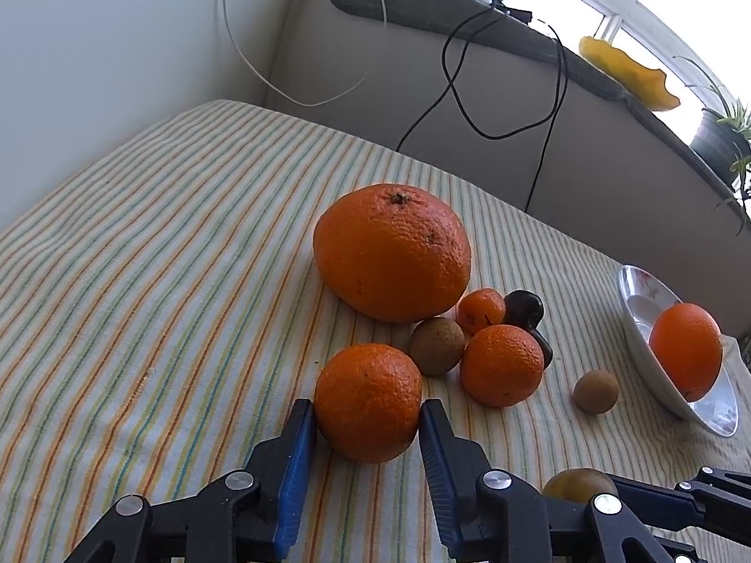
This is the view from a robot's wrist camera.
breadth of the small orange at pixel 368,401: 33 mm
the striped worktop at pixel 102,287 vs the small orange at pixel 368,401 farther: The striped worktop
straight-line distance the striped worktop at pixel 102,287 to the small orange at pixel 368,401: 124 mm
